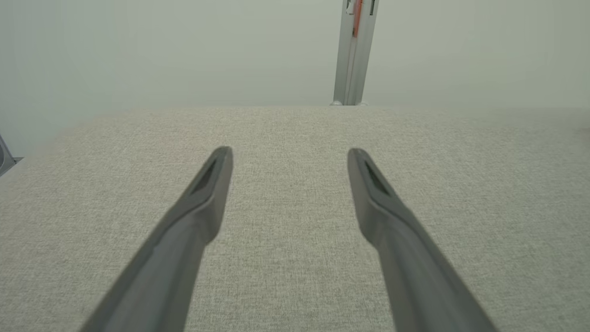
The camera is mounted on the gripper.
Need depth of the spot at pixel (242, 331) from the camera. No need to be exact. Tell me briefly.
The spot at pixel (242, 331) sits about 0.19 meters away.
Looking at this photo, what's the depth of the spot at pixel (215, 7)? No need to be exact. Tell me briefly.
Roughly 0.62 meters from the viewpoint.
how far apart the spot at pixel (242, 331) and the spot at pixel (215, 7)
No need to be exact. Tell me briefly.
Best guess: 0.66 meters.
From the camera, how far is the spot at pixel (165, 110)? No need to be exact. Tell me briefly.
It's 0.45 meters away.
As seen in the photo, which lies farther from the camera: the spot at pixel (362, 35) or the spot at pixel (432, 275)? Tell me briefly.
It would be the spot at pixel (362, 35).
Is the spot at pixel (319, 63) nearer to the camera than the spot at pixel (567, 234), or the other way round? Tell me briefly.
The nearer one is the spot at pixel (567, 234).
